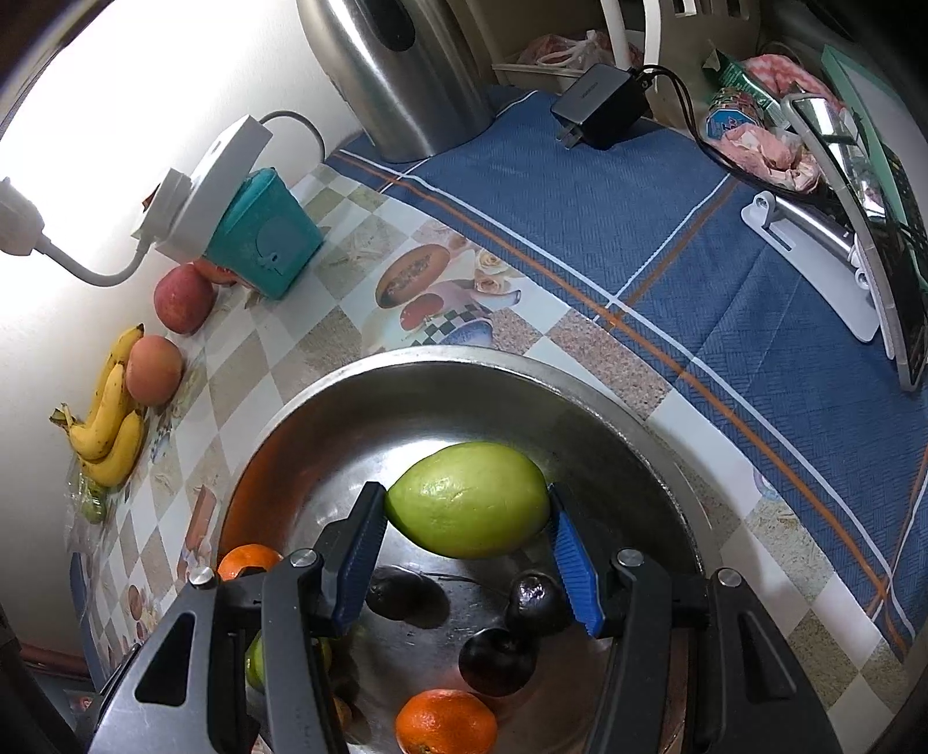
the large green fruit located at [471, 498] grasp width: 36 mm
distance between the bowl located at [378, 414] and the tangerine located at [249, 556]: 92 mm
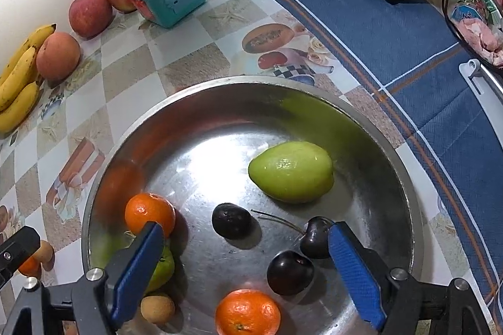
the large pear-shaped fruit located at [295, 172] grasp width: 38 mm
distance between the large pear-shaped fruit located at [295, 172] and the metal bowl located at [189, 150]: 92 mm
